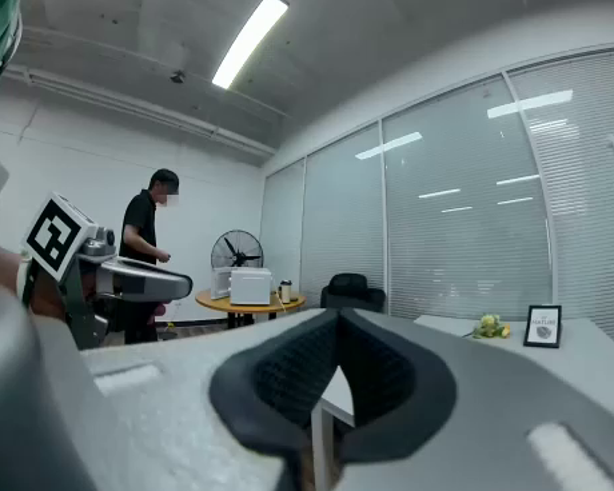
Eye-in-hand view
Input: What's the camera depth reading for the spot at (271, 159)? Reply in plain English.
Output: The spot at (271, 159) is at a depth of 10.4 feet.
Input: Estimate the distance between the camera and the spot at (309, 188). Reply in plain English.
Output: Looking through the camera, the spot at (309, 188) is about 7.6 feet away.
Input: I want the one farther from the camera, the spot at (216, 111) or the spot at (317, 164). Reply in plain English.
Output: For the spot at (216, 111) versus the spot at (317, 164), the deeper object is the spot at (216, 111).
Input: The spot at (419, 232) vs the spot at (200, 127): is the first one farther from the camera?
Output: no
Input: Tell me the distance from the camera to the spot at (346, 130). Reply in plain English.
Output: Looking through the camera, the spot at (346, 130) is about 6.2 feet away.
